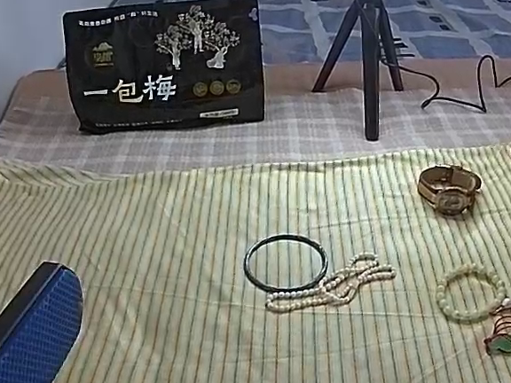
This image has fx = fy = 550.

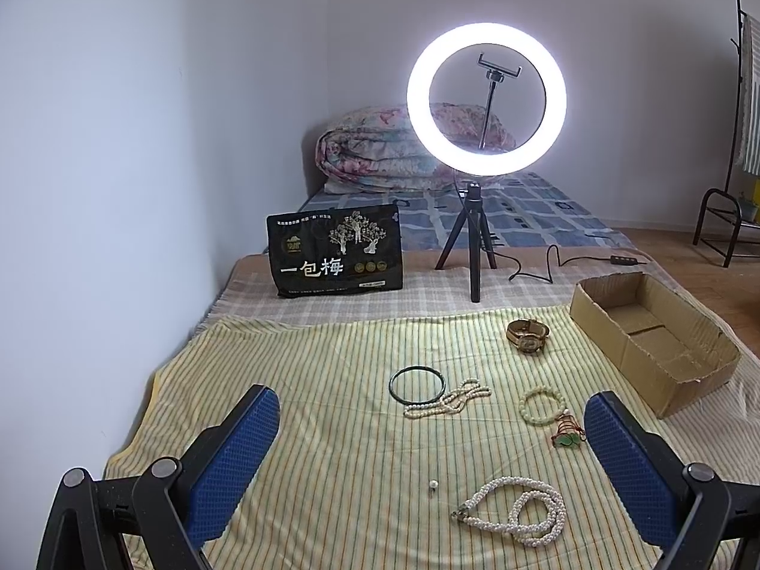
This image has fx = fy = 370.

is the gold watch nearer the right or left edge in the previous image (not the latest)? Right.
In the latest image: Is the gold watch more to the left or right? Right.
